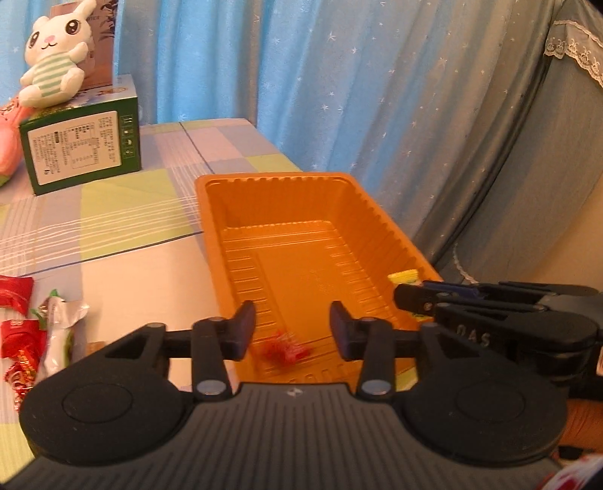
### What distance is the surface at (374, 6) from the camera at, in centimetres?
Roughly 54.2 cm from the viewpoint.

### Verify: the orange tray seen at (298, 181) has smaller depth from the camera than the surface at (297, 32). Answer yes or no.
Yes.

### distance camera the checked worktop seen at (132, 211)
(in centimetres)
33.4 cm, roughly.

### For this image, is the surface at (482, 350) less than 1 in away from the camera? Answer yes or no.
No.

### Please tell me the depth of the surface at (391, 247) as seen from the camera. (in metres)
Somewhere near 0.308 m.

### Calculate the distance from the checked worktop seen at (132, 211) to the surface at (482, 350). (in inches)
Somewhere around 15.4 in.

